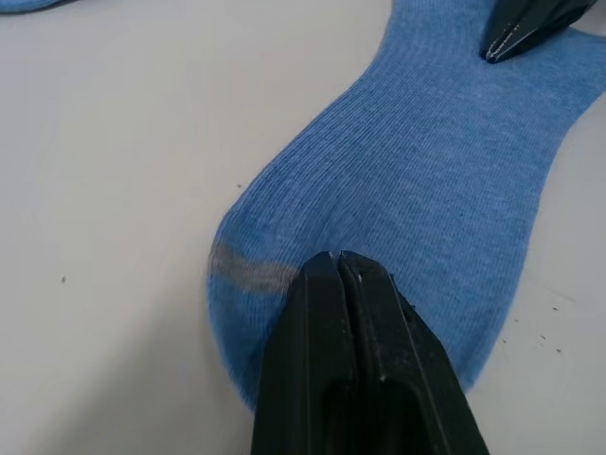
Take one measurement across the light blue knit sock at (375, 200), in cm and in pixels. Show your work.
Physical size ≈ 7.6 cm
Opposite edges: (278, 157), (521, 264)
Apparent size = √((521 - 278)² + (264 - 157)²) = 266 px
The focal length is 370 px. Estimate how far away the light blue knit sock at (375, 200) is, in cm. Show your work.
Depth = focal length × physical size / apparent size = 370 × 7.6 / 266 = 10.6 cm
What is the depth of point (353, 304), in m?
0.071
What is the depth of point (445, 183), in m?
0.115
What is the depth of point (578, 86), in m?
0.145
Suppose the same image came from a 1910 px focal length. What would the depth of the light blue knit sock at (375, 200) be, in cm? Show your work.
Depth = focal length × physical size / apparent size = 1910 × 7.6 / 266 = 54.6 cm
